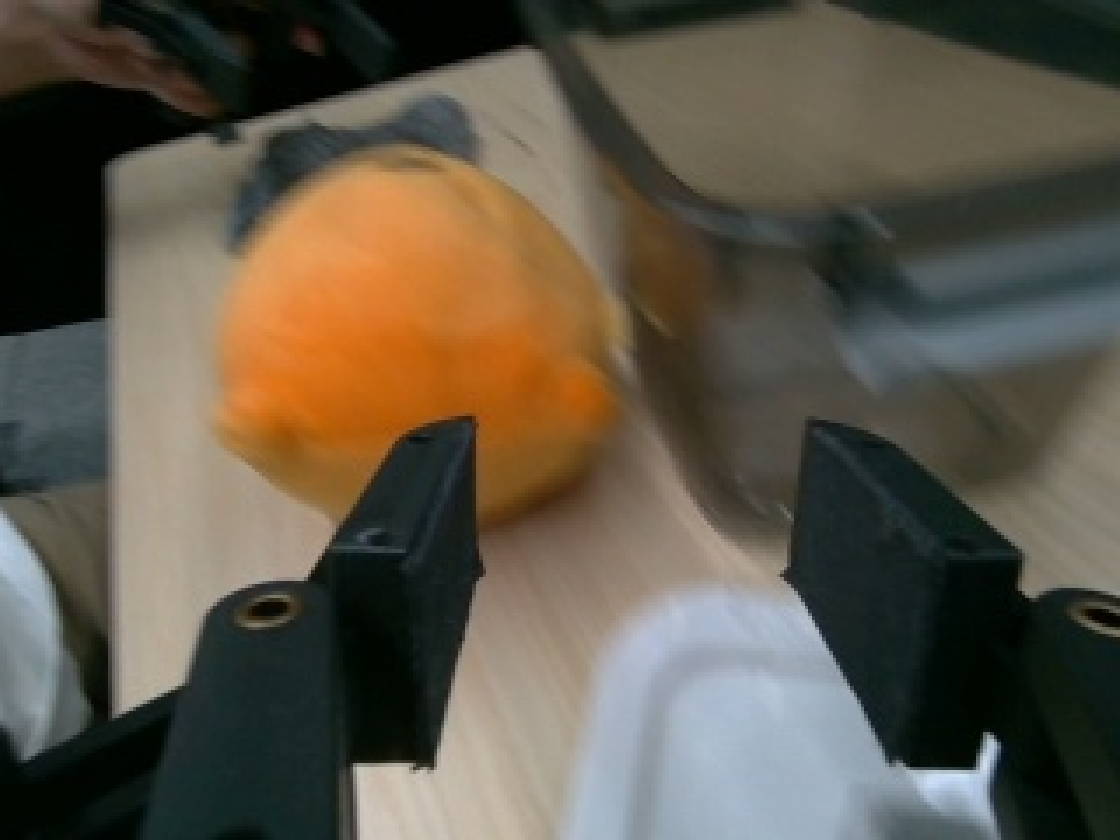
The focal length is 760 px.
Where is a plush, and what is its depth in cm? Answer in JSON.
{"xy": [421, 306], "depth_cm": 20.9}
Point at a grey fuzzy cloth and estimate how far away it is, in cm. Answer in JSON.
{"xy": [432, 124], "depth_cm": 48.2}
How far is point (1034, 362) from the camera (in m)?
0.209
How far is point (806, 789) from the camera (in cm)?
17.8
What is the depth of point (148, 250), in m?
0.454
